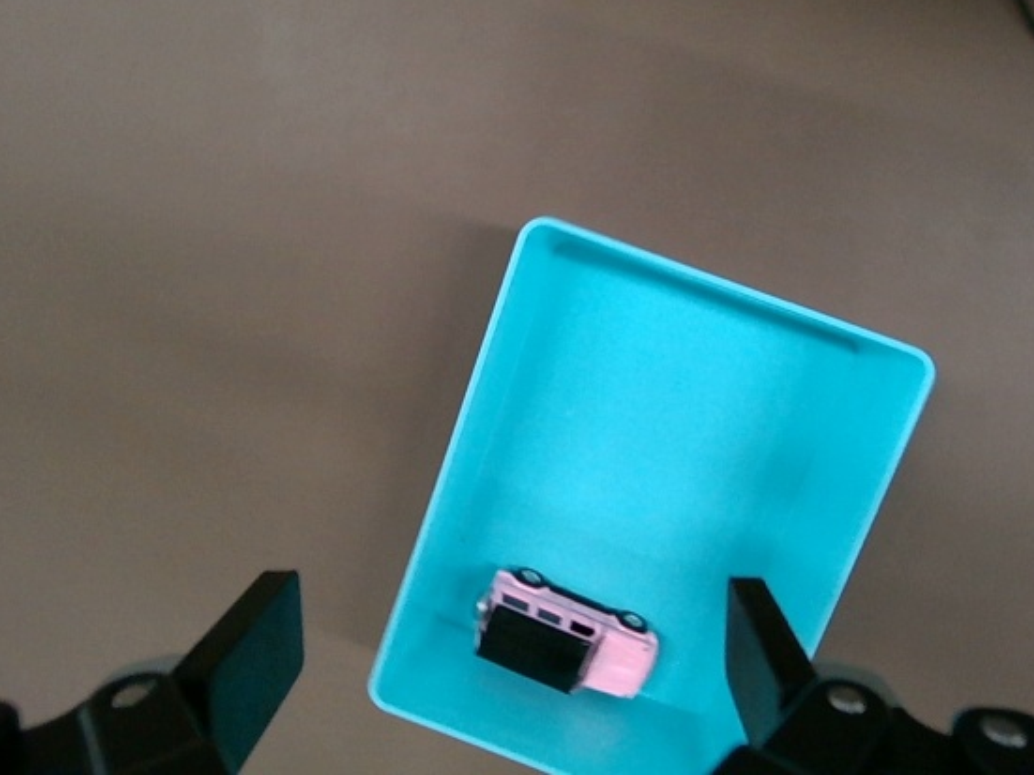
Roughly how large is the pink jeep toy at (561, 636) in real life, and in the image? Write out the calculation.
Real size ≈ 12.6 cm
Edge pixels: (481, 602), (649, 674)
Apparent size = √((649 - 481)² + (674 - 602)²) = 183 px
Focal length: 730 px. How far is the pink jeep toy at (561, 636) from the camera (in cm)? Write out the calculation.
Depth = focal length · real size / apparent size = 730 · 12.6 / 183 = 50.3 cm
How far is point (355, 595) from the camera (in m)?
0.546
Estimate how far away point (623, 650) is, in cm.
49.6
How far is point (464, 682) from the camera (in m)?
0.483
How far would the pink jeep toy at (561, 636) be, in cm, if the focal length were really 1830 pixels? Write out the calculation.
Depth = focal length · real size / apparent size = 1830 · 12.6 / 183 = 126.0 cm
